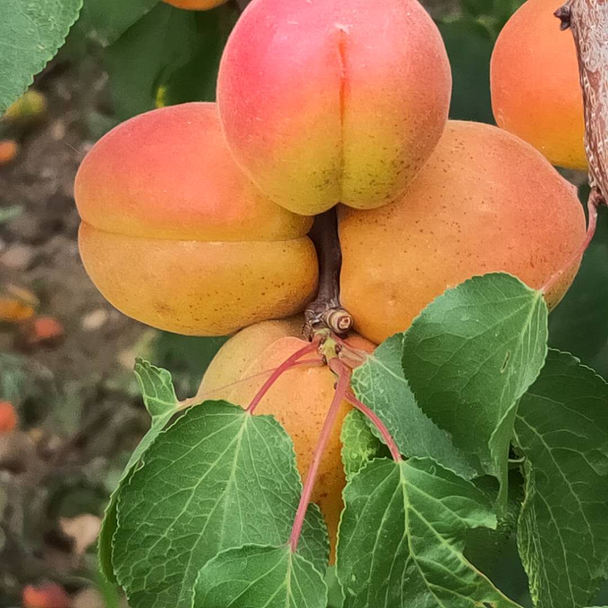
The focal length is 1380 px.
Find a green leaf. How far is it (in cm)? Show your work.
Location: (477, 363)
Edge pixels: (486, 275), (499, 501)
Size in pixels = √((499 − 486)² + (501 − 275)²) = 226 px
True size ≈ 4.2 cm
Depth = focal length × true size / size in pixels = 1380 × 4.2 / 226 = 25.6 cm
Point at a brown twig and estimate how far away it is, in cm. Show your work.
Location: (327, 280)
Edge pixels: (327, 211), (327, 328)
Size in pixels = 328 − 211 = 117 px
True size ≈ 2.5 cm
Depth = focal length × true size / size in pixels = 1380 × 2.5 / 117 = 29.5 cm
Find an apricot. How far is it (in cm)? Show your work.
Location: (460, 228)
Edge pixels: (342, 287), (564, 179)
Size in pixels = √((564 − 342)² + (287 − 179)²) = 247 px
True size ≈ 5.0 cm
Depth = focal length × true size / size in pixels = 1380 × 5.0 / 247 = 27.9 cm
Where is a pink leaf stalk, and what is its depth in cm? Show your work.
Location: (318, 454)
Edge pixels: (291, 549), (346, 369)
Size in pixels = √((346 − 291)² + (549 − 369)²) = 188 px
True size ≈ 3.6 cm
Depth = focal length × true size / size in pixels = 1380 × 3.6 / 188 = 26.4 cm
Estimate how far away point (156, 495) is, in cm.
26.4
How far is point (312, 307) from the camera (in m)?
0.294
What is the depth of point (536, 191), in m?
0.281
